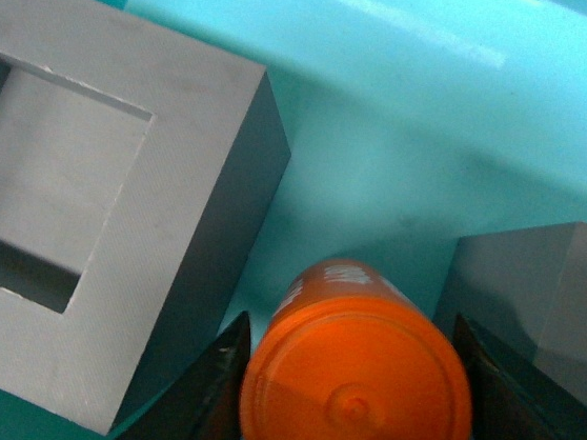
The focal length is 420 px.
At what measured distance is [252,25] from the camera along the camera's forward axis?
0.180 m

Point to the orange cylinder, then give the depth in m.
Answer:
[353, 386], 0.076 m

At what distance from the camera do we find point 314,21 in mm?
178

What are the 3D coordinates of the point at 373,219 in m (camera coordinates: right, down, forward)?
(0.033, 0.000, 0.170)

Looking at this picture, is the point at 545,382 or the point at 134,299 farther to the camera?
the point at 134,299

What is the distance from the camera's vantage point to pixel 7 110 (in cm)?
11.3

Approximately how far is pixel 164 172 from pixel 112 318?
0.034 m

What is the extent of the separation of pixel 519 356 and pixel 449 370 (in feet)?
0.050

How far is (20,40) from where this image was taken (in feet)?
0.330

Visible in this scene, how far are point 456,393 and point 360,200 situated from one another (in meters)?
0.103

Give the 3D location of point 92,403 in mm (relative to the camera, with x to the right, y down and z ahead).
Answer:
(-43, 40, 91)

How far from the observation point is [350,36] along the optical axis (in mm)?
176

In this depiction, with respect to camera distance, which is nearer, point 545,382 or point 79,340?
point 545,382

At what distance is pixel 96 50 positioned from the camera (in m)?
0.099

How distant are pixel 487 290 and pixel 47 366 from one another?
0.114 meters

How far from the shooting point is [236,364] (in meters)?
0.081

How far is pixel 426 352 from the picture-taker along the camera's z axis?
76mm

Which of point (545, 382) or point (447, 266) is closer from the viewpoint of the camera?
point (545, 382)
